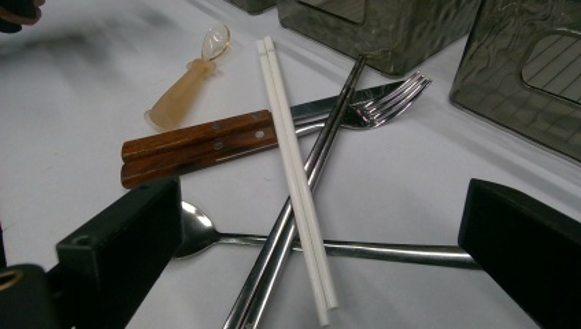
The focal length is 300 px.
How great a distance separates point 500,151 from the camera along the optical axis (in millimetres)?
171

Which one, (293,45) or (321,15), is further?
(293,45)

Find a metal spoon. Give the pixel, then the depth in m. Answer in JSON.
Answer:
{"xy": [199, 232], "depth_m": 0.152}

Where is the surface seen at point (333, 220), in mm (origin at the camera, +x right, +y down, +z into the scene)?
(23, 28, 154)

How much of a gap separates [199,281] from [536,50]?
0.659ft

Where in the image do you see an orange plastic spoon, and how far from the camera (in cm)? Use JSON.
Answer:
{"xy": [181, 93], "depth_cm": 22.1}

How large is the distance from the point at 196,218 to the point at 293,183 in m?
0.055

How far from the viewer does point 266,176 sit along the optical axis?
17.7cm

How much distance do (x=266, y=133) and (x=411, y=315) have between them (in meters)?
0.123

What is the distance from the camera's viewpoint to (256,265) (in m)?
0.139

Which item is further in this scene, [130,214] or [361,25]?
[361,25]

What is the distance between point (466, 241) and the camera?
87 mm

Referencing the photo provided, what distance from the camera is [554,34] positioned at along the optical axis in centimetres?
13.9

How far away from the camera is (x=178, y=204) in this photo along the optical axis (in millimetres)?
88

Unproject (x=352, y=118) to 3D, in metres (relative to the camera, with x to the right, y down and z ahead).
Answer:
(0.042, -0.031, 0.197)

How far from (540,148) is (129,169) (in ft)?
0.788

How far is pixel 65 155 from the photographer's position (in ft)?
0.687

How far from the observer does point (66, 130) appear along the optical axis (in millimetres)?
228

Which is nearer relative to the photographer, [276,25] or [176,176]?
[176,176]
